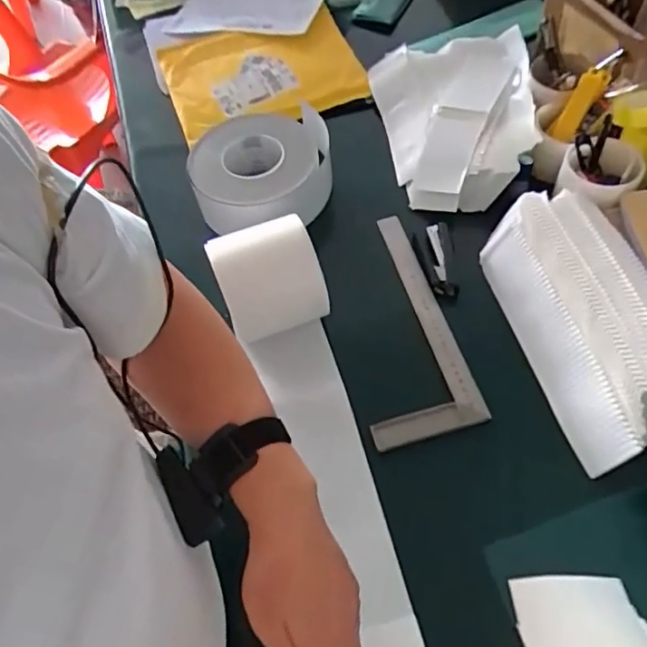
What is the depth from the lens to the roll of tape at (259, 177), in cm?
76.7
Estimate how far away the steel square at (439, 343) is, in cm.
65.6
